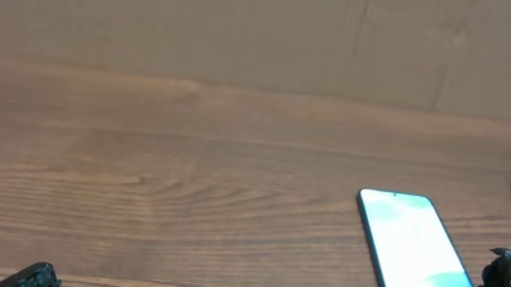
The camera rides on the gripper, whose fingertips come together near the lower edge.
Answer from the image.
1. How far apart are the jaw tips and the phone in mm? A rough figure will do. Leave out the unit.
273
